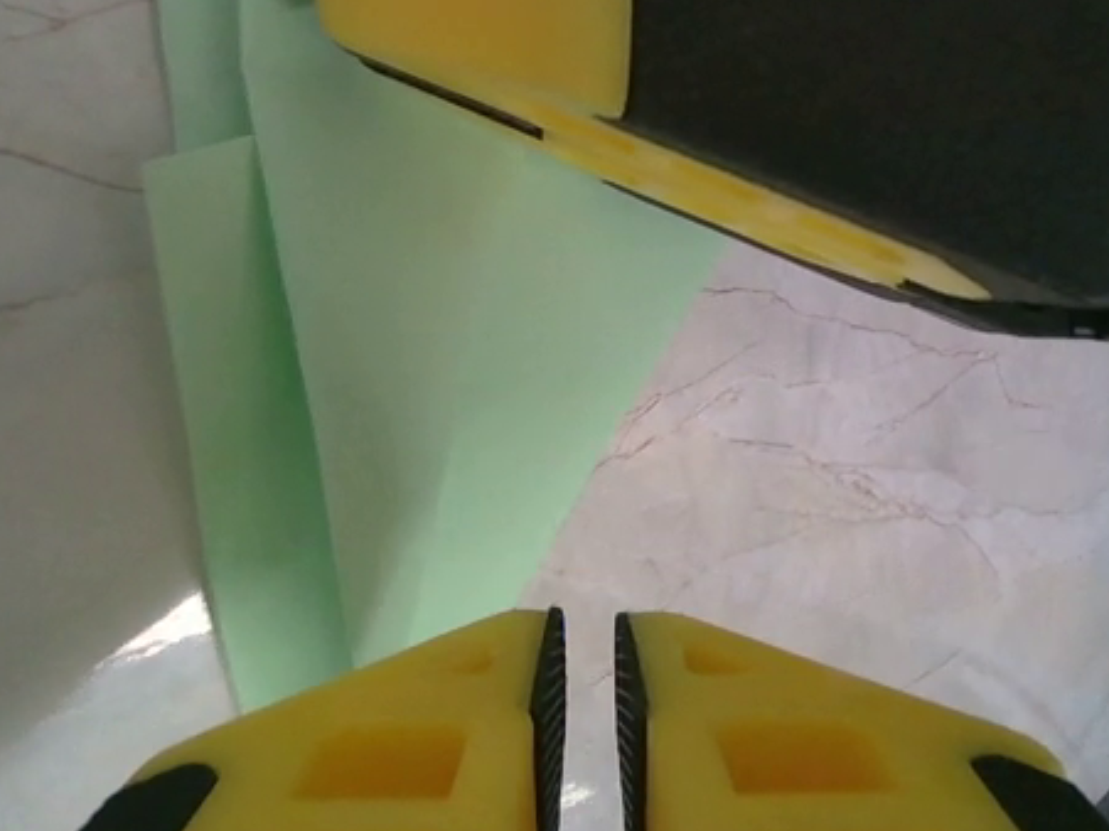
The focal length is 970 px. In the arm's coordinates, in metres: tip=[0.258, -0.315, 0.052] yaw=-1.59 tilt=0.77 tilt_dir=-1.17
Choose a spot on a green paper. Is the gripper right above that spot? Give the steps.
Green paper: pixel (232, 340)
Spot straight below the gripper: (403, 550)
Error right in the image ≈ -0.020 m
Error up in the image ≈ 0.030 m
Image right, in the arm's axes = (cos(yaw), sin(yaw)) = (cos(-1.59), sin(-1.59)) = (-0.019, -1.000)
Image up, in the arm's axes = (-sin(yaw), cos(yaw)) = (1.000, -0.019)
Move = error right × image right + error up × image up = -0.020 × (-0.019, -1.000) + 0.030 × (1.000, -0.019) = (0.030, 0.019) m
Target = tip + move = (0.258, -0.315) + (0.030, 0.019) = (0.288, -0.296) m
Distance to move = √(0.030² + 0.019²) = 0.036 m
Lined up (within 0.02 m)? 0.036 ≥ 0.02, so no
